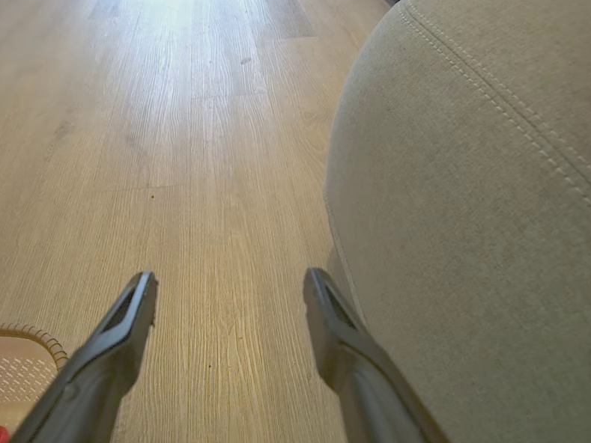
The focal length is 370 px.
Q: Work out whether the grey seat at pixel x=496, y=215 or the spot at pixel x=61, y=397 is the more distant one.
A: The grey seat at pixel x=496, y=215 is deeper.
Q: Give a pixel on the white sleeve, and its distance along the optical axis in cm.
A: The camera can't see the white sleeve from here.
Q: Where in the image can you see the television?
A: This photo doesn't show any television.
